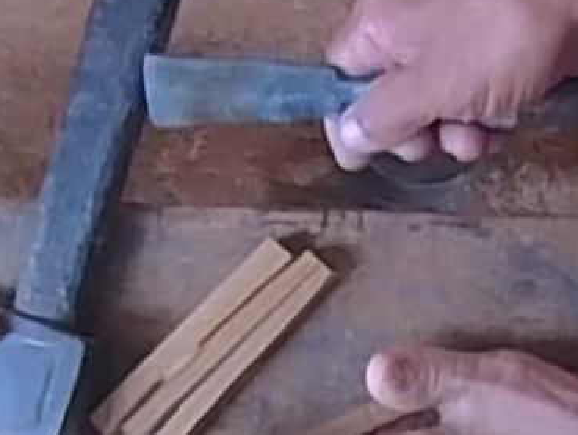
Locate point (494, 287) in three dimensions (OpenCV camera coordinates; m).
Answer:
(0.103, 0.035, 0.612)

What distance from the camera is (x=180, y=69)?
0.52 m

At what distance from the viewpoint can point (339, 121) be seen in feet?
1.71

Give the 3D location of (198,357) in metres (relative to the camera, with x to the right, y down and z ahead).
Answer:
(-0.045, 0.069, 0.608)

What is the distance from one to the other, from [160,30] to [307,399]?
200mm

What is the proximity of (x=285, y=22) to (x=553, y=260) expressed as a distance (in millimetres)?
698

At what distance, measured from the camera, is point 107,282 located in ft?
2.05

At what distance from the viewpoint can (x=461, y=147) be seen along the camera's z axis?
509 millimetres

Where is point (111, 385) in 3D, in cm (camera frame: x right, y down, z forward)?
(-8.9, 8.4, 62.4)

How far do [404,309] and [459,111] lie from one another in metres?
0.17

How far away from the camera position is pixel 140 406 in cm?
60.5

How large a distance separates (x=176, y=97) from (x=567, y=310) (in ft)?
0.75

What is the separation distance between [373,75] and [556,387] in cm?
17.4

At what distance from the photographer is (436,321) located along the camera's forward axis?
612 mm

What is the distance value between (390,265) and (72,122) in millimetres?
174

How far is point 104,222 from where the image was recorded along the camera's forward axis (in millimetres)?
611

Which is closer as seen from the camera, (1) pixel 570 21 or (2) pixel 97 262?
(1) pixel 570 21

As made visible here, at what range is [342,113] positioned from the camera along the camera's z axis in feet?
1.71

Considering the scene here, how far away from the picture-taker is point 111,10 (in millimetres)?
614
